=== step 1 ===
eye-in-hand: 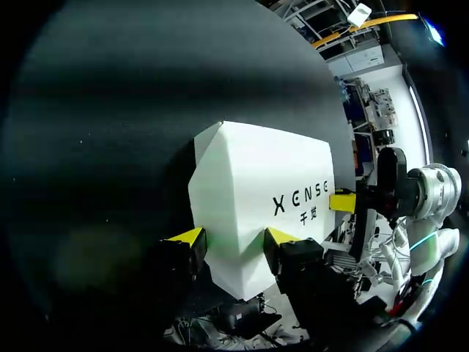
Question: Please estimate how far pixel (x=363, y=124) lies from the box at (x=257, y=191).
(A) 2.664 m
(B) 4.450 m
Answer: B

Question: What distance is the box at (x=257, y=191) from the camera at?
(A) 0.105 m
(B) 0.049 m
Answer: A

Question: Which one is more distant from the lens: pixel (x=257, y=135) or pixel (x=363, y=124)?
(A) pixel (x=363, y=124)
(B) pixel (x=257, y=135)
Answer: A

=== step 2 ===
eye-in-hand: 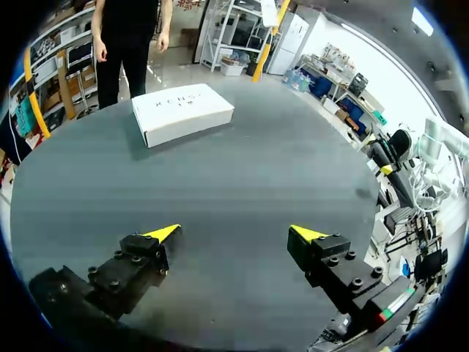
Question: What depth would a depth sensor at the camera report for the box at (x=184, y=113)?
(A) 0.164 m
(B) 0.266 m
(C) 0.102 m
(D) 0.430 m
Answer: B

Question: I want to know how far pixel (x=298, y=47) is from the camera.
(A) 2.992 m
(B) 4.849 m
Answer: A

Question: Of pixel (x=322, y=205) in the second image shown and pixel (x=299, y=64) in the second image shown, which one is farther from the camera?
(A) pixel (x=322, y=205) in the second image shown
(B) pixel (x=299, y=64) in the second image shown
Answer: B

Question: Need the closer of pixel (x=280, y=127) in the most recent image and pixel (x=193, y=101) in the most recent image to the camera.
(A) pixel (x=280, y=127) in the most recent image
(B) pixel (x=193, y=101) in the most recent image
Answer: B

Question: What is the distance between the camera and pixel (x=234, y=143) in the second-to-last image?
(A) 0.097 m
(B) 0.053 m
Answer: A

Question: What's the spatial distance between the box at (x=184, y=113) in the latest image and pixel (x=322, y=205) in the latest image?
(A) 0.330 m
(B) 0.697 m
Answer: A

